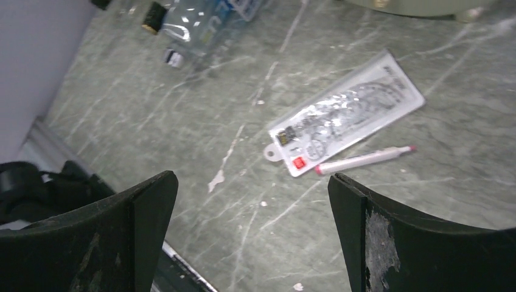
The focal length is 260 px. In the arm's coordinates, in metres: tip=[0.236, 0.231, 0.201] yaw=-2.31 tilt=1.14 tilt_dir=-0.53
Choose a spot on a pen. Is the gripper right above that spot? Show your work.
Pen: at (386, 154)
Where the gripper would land: (324, 192)
Offset right in the image ≈ 0.072 m
Offset up in the image ≈ 0.040 m
Image right, in the arm's axes = (cos(yaw), sin(yaw)) = (cos(-2.31), sin(-2.31)) = (-0.674, -0.739)
Image up, in the arm's axes = (-sin(yaw), cos(yaw)) = (0.739, -0.674)
Move = offset right * image right + offset up * image up = 0.072 * (-0.674, -0.739) + 0.040 * (0.739, -0.674) = (-0.019, -0.080) m
New position = tip + move = (0.236, 0.231) + (-0.019, -0.080) = (0.217, 0.151) m
Length of the move = sqrt((-0.019)^2 + (-0.080)^2) = 0.082 m
Lined up (within 0.02 m)? 0.082 >= 0.02, so no
